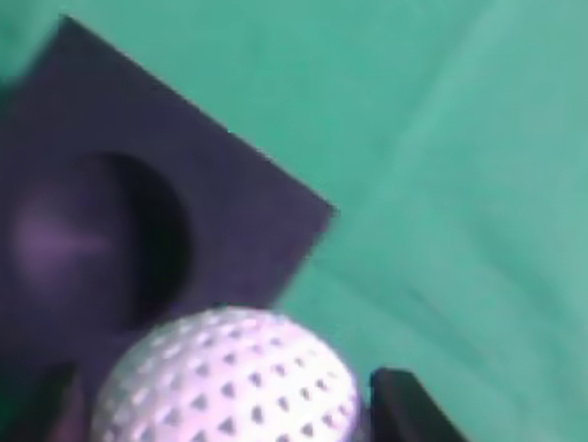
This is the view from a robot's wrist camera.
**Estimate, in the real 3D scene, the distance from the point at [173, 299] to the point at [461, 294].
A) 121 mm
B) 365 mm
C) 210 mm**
A

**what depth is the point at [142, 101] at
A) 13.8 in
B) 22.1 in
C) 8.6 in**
C

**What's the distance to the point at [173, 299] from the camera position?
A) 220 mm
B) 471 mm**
A

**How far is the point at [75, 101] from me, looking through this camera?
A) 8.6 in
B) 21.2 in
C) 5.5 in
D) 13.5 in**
A

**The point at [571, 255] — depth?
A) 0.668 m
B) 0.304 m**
B

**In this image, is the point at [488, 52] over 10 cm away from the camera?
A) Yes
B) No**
A

